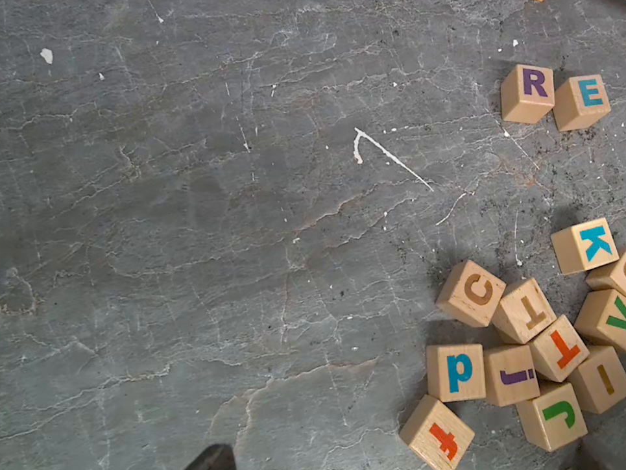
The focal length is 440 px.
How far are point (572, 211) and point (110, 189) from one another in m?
0.320

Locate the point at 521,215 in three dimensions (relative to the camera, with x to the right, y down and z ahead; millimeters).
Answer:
(156, -14, 302)

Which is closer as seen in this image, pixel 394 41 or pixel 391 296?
pixel 391 296

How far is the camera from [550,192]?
1.003 ft

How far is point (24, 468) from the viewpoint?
27.2 centimetres

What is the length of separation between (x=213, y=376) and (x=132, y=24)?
0.740ft

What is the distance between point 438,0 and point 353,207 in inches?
7.03

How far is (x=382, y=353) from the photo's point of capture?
28.2 cm

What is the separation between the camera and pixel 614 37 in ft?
1.098

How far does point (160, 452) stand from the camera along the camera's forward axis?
0.895ft

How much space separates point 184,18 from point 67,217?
0.479 feet

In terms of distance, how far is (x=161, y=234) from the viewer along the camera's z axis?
298 millimetres

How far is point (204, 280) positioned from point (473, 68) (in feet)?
0.802

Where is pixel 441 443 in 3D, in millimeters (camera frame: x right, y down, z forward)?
(75, 112, 243)

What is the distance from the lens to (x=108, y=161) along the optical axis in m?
0.307

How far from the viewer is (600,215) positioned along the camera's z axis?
0.992ft

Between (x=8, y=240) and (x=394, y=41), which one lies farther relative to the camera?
(x=394, y=41)

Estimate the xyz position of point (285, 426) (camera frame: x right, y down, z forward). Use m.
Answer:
(-0.013, 0.108, 0.275)

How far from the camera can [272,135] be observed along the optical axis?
31.2cm

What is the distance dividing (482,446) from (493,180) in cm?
17.4

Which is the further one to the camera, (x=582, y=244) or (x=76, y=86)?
(x=76, y=86)
